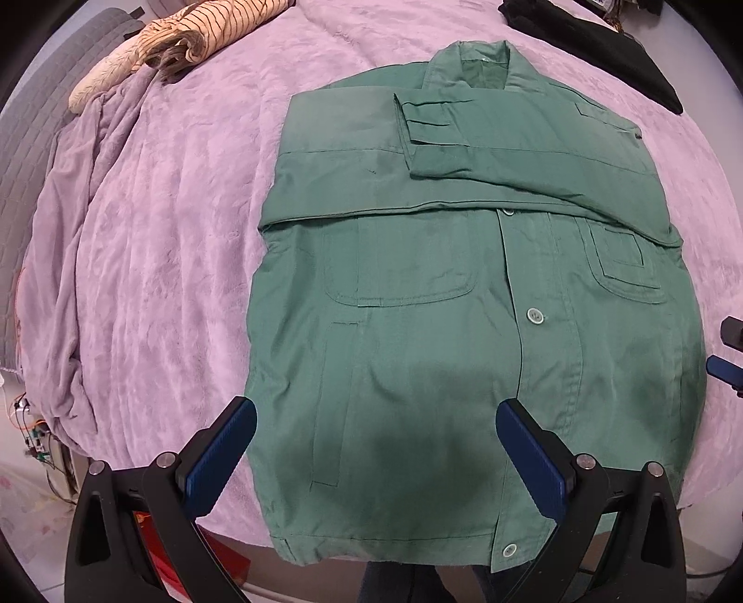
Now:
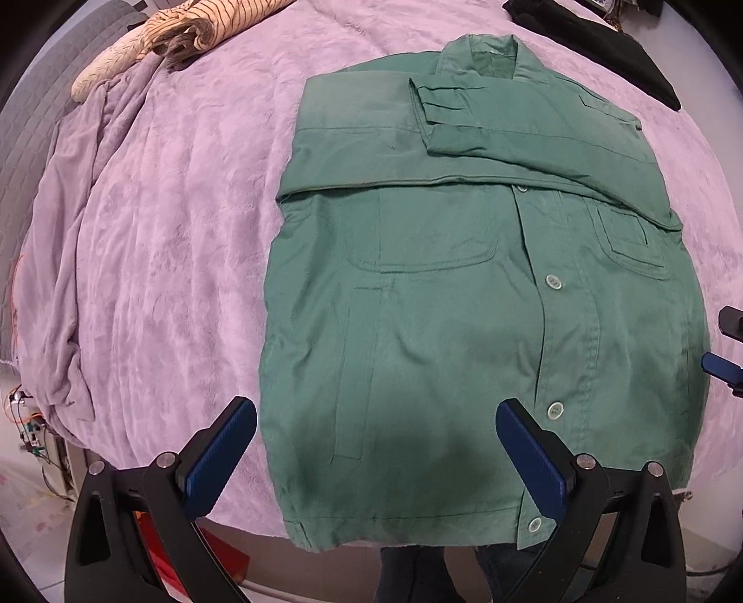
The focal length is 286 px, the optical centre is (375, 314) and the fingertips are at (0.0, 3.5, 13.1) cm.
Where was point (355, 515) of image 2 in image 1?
[334, 535]
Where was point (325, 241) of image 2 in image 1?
[304, 275]
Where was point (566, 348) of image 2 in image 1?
[544, 386]
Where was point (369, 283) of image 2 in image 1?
[346, 318]
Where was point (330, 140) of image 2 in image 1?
[312, 165]
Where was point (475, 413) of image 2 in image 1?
[448, 449]
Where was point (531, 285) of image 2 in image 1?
[510, 320]
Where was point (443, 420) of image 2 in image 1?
[416, 454]
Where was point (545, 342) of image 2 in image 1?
[521, 380]
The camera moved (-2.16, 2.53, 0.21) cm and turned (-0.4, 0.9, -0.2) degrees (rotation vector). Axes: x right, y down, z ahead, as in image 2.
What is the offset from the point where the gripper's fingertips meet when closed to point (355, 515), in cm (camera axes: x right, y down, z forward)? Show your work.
Match in image 1: (334, 535)
Lens distortion: too large to triangulate
Depth ≈ 18.0 cm
Right of the camera ≈ -1.5 cm
Down from the camera ≈ 15.5 cm
From the fingertips = (right, down, depth) - fingertips = (-1.5, 15.5, 18.0) - (0.0, 3.5, 13.1) = (-1.5, 12.0, 4.9) cm
Between the fingers? no
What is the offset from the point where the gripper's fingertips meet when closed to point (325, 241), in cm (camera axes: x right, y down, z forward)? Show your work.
Match in image 1: (304, 275)
Lens distortion: small
Without the rotation = (304, 275) rotated by (0.4, -0.9, 0.2) degrees = (299, 273)
Shift in y = 273 - 241 = 32 px
Pixels from centre = 273 - 314 = -41 px
Depth = (focal length × move down - pixels from centre × move ahead) / shift = (286 × 2.53 - (-41) × 0.21) / 32 = (723.58 - (-8.61)) / 32 = 732.19 / 32 = 22.9 cm
Right of the camera ≈ -4.1 cm
Down from the camera ≈ -6.0 cm
From the fingertips = (right, down, depth) - fingertips = (-4.1, -6.0, 22.9) - (0.0, 3.5, 13.1) = (-4.1, -9.5, 9.8) cm
Between the fingers? no
